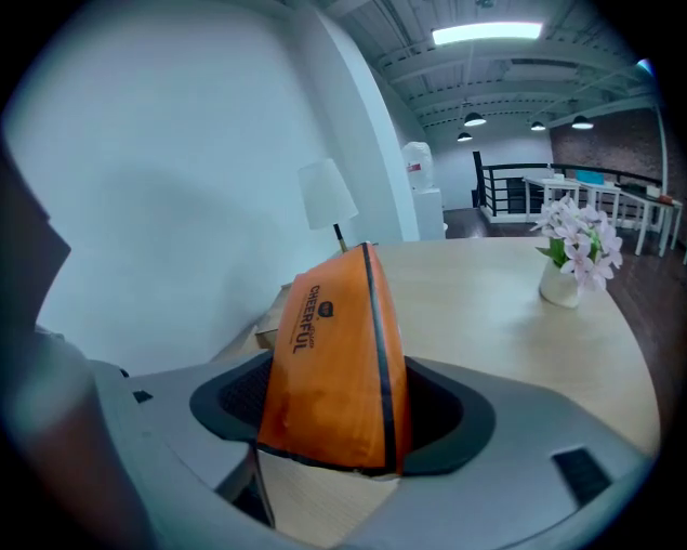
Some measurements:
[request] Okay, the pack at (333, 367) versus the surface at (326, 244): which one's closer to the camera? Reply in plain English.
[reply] Of the surface at (326, 244) and the pack at (333, 367), the one nearer the lens is the pack at (333, 367).
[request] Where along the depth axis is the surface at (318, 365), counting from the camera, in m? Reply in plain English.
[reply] Looking through the camera, the surface at (318, 365) is about 0.090 meters away.
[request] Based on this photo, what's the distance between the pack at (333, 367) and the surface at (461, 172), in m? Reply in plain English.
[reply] The straight-line distance between the pack at (333, 367) and the surface at (461, 172) is 5.758 meters.
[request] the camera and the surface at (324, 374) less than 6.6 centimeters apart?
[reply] No
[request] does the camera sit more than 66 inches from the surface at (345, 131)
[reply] No
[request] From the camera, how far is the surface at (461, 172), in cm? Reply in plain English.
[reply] The camera sees the surface at (461, 172) at a depth of 364.2 centimeters.
